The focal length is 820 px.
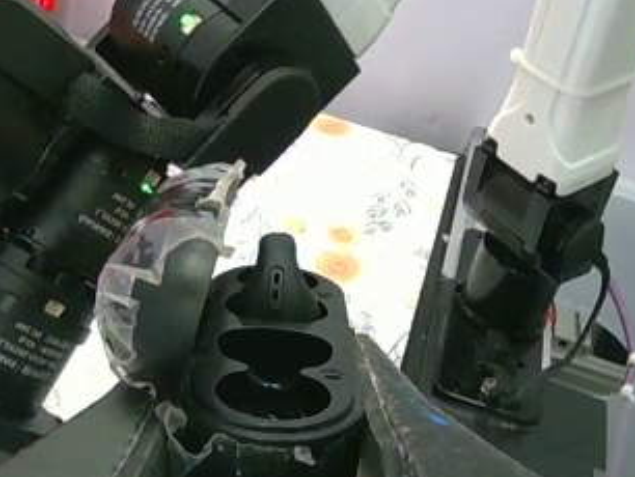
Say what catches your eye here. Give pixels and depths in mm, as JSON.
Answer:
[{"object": "black charging case", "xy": [262, 393], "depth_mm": 108}]

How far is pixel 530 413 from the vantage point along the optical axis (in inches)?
20.73

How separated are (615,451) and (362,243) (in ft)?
0.779

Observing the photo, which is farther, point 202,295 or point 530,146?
point 530,146

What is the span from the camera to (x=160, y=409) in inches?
4.07

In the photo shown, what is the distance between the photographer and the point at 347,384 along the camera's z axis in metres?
0.110

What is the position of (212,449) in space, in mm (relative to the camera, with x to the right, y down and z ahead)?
(-12, 25, 95)

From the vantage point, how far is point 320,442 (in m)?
0.096

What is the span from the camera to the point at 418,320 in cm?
58.6

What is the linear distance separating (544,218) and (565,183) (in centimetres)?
2.5

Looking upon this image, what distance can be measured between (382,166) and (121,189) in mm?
492

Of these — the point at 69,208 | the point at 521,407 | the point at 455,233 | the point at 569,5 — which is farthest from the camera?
the point at 455,233

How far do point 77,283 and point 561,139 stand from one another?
295 millimetres

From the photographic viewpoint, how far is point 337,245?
63.8cm

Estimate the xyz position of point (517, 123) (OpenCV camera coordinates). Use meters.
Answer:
(0.117, -0.067, 0.482)

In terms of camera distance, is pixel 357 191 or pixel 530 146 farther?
pixel 357 191

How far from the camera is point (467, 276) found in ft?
1.936

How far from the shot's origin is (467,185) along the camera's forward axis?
53.3cm
